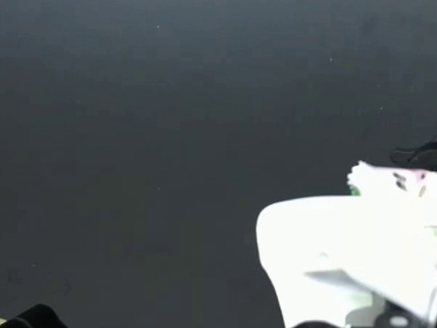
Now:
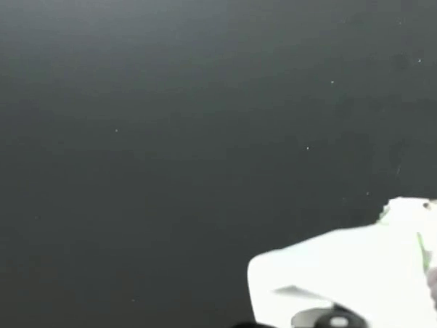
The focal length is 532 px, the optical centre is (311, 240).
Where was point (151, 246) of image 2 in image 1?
[179, 140]
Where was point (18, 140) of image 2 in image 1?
[67, 28]
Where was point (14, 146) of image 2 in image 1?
[64, 34]
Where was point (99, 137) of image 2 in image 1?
[141, 32]
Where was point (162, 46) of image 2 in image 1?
out of view
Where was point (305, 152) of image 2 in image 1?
[328, 65]
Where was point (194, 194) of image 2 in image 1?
[222, 95]
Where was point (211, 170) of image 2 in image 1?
[240, 74]
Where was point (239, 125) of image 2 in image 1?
[270, 32]
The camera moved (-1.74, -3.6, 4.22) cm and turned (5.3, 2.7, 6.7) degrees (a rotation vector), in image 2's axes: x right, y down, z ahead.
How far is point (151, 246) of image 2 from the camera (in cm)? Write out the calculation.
In image 1: (179, 140)
Lens distortion: small
Corrected for the turn = (179, 140) rotated by (-5.3, -2.7, -6.7) degrees = (146, 207)
Shift in y = 207 - 246 = -39 px
Pixels from centre = 207 - 240 = -33 px
Depth = (focal length * move down - pixels from centre * move ahead) / shift = (532 * (-3.6) - (-33) * 4.22) / (-39) = (-1915.2 - (-139.26)) / (-39) = -1775.94 / (-39) = 45.5 cm
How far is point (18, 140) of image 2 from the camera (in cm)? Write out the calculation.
In image 1: (67, 28)
Lens distortion: small
Corrected for the turn = (67, 28) rotated by (-5.3, -2.7, -6.7) degrees = (23, 110)
Shift in y = 110 - 140 = -30 px
Pixels from centre = 110 - 240 = -130 px
Depth = (focal length * move down - pixels from centre * move ahead) / shift = (532 * (-3.6) - (-130) * 4.22) / (-30) = (-1915.2 - (-548.6)) / (-30) = -1366.6 / (-30) = 45.6 cm
